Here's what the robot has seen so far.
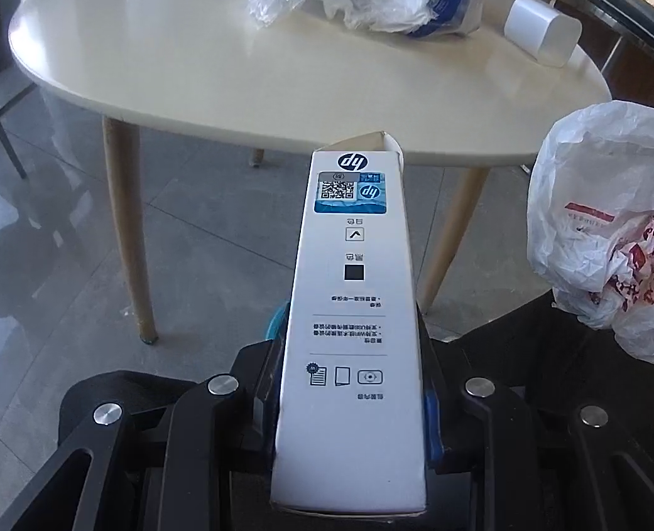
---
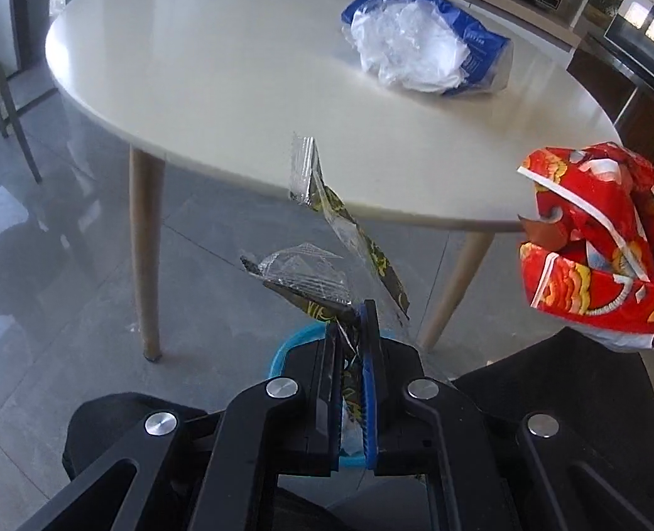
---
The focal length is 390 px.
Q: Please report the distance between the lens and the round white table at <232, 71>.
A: Approximately 25.2 centimeters.
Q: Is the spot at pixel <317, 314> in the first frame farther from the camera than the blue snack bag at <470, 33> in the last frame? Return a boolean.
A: False
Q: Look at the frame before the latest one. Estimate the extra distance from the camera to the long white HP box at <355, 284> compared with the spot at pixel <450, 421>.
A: Approximately 2.5 centimeters.
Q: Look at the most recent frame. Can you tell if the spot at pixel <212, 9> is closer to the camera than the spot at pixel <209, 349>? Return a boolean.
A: True
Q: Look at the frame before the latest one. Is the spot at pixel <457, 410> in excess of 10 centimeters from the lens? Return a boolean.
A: False
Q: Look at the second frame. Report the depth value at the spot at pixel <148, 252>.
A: Approximately 52.9 centimeters.
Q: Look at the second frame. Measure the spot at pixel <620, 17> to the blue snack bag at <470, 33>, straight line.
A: Approximately 127.1 centimeters.
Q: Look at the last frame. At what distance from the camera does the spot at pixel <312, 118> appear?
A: Approximately 23.0 centimeters.
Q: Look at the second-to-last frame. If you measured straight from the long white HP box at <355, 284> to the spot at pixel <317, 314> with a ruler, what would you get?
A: Approximately 1.3 centimeters.
